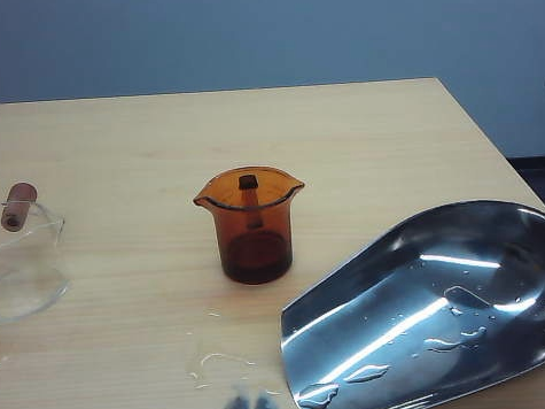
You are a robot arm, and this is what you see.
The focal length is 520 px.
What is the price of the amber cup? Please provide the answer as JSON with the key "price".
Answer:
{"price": "cannot be determined from the photo"}
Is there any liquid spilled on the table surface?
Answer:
Yes, there is.
Using depth, how far is the point at [257, 263] from the shiny metal scoop at [444, 315]? In millimetres, please. Just the number.
Answer:
121
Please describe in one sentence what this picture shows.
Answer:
A light wooden table holds an amber glass cup with two pouring spouts, a shiny metal scoop with drops of liquid on it, and a partly visible clear glass vessel with a brown handle, in front of a blue-grey background.
Which is more close to camera, pixel [388, 54] or the point at [257, 263]?
Answer:
point at [257, 263]
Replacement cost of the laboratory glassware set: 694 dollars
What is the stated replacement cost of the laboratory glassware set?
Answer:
694 dollars
What's the range from the camera to pixel [524, 334]? In millimetres, please. Just the number.
Answer:
271
quick check: the shiny metal scoop at [444, 315] or pixel [184, 187] closer to cam?
Answer:
shiny metal scoop at [444, 315]
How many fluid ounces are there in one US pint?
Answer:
16 US fluid ounces
